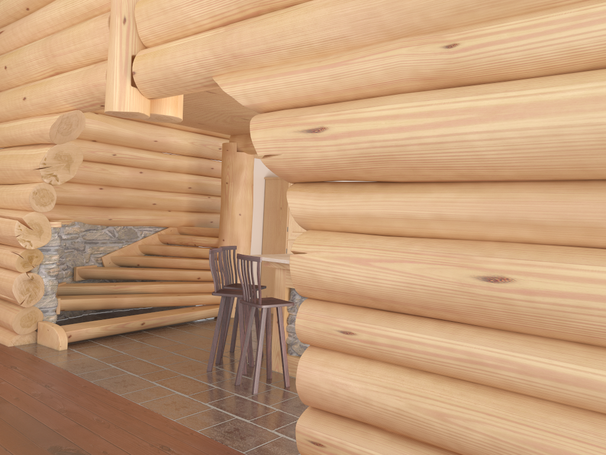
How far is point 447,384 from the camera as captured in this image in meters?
2.81

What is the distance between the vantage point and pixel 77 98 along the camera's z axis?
17.9 ft

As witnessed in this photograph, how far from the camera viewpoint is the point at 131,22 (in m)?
4.77

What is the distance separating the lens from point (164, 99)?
509cm

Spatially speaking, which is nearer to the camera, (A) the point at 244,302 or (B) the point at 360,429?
(B) the point at 360,429

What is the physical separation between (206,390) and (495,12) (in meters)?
4.06

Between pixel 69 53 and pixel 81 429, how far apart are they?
12.5 ft

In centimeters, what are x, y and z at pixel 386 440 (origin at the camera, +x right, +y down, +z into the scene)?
(48, 123, 304)

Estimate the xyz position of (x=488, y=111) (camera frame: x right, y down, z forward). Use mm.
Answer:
(917, -575, 2594)

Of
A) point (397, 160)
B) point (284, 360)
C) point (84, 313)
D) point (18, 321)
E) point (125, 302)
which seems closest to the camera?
point (397, 160)

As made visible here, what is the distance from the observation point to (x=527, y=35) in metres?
2.56

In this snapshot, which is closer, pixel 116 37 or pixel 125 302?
pixel 116 37

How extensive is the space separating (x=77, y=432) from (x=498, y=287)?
3.27 meters

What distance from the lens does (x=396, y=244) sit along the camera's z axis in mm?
3004

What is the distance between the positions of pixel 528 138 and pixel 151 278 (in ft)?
23.1

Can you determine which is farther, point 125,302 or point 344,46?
point 125,302

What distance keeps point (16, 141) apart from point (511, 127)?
6103 mm

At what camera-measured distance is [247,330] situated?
526 centimetres

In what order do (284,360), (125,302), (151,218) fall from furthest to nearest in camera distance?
(151,218) → (125,302) → (284,360)

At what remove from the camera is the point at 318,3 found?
3397 millimetres

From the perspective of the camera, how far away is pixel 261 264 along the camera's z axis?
31.1 feet

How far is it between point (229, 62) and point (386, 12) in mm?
1386

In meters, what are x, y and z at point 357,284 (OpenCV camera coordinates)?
(0.32, 0.34, 3.09)
